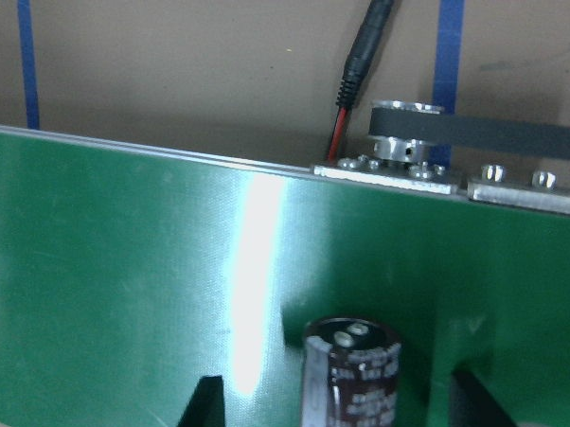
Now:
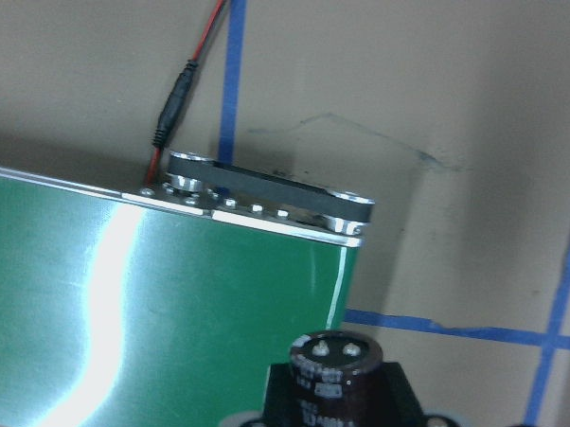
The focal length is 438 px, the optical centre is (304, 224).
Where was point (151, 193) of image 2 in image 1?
[356, 166]
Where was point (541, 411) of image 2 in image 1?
out of view
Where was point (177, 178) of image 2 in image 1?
[387, 142]
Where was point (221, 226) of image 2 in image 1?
[487, 210]
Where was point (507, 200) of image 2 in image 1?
out of view
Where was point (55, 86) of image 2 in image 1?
[209, 43]
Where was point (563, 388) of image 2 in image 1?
out of view
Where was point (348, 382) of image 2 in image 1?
moved
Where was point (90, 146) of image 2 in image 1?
[252, 117]
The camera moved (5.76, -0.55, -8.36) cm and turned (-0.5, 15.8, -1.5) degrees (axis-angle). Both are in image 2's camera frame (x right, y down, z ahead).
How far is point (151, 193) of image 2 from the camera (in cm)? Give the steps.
In image 1: (356, 166)
Lens distortion: small
With the camera's turn undone = (356, 166) rotated by (0.5, -15.8, 1.5) degrees = (236, 162)
Disparity in x = 236 − 151 = 85 px
Pixels from centre = 236 − 304 = -68 px
Depth = (focal length × move right − pixels from centre × move ahead) / disparity = (438 × 5.76 − (-68) × (-8.36)) / 85 = (2522.88 − 568.48) / 85 = 1954.4 / 85 = 23.0 cm
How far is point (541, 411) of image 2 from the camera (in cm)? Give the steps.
In image 1: out of view, so can't triangulate
Depth ≈ 29.4 cm
